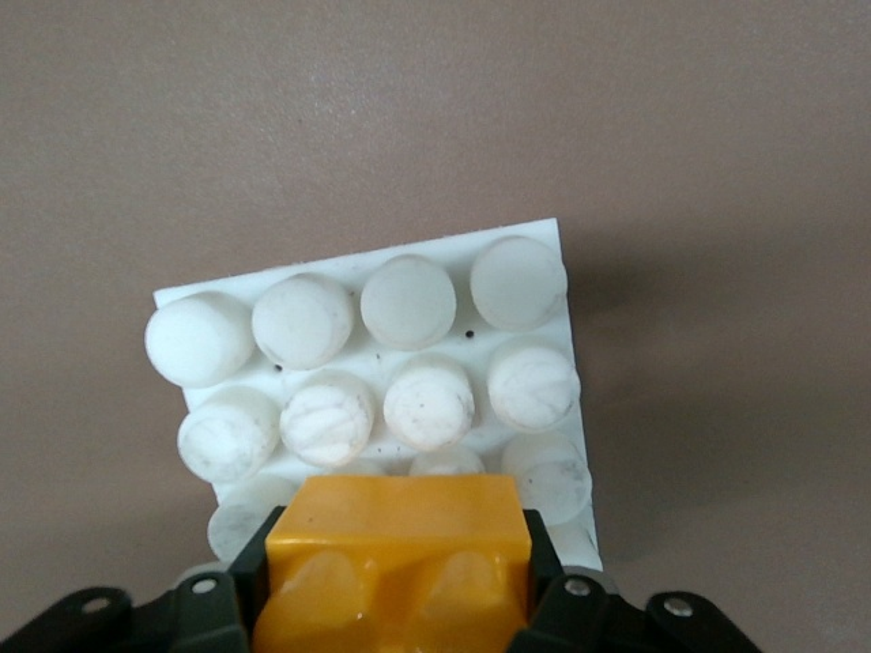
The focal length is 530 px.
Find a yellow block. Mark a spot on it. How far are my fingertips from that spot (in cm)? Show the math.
Where the fingertips would meet: pixel (406, 531), depth: about 16.4 cm
Yellow block: pixel (398, 546), depth: about 11.2 cm
Ahead = object depth - fingertip depth = 11.2 - 16.4 = -5.2 cm
Right of the fingertips: about 0.1 cm
Down from the fingertips: about -1.7 cm
Straight-line distance = sqrt(ahead^2 + right^2 + down^2) = sqrt((-5.2)^2 + 0.1^2 + (-1.7)^2) = 5.5 cm
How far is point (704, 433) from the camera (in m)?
0.18
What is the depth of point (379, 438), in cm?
15.7
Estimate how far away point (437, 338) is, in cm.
14.3
